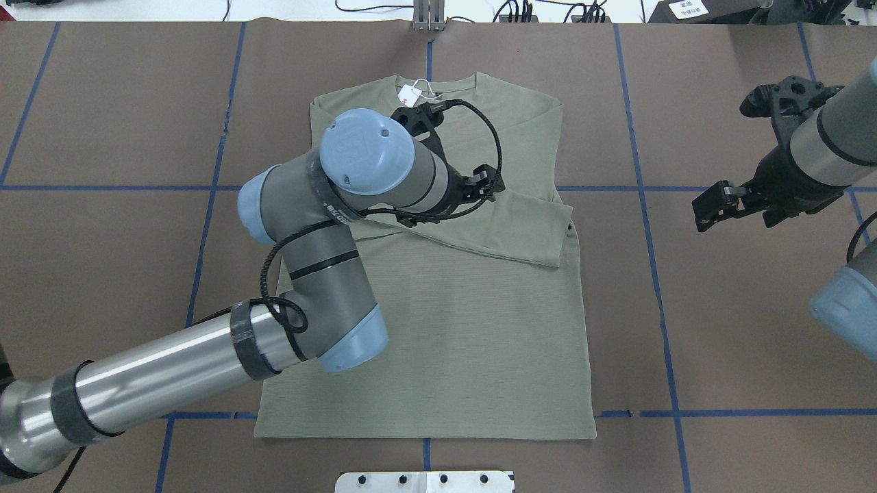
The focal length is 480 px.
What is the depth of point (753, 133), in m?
0.946
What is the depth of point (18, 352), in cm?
78.0
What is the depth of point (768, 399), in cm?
77.2
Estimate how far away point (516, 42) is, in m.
1.026
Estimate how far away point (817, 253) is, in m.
0.860
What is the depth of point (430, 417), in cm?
75.4
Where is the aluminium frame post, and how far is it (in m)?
(428, 15), 0.991 m
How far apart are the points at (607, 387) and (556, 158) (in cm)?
42.4
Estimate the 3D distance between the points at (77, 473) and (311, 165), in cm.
63.6
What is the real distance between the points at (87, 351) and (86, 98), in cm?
52.1
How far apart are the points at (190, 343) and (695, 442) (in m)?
0.728
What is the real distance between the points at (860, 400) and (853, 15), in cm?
98.3
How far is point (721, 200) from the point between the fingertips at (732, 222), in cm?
11.7
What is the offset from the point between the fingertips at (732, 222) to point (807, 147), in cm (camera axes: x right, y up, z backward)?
-3.9, 6.3, 18.2
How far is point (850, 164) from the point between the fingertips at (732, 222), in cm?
21.1
